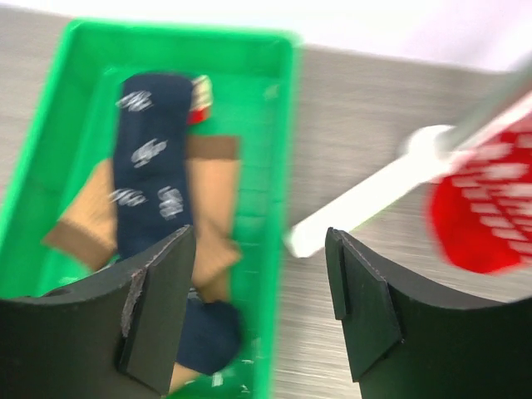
**Tell me where the navy sock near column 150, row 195 is, measured from the fingertips: x, y, z in cm, camera axes x right, y down, z forward.**
-10.8, -2.1, 16.0

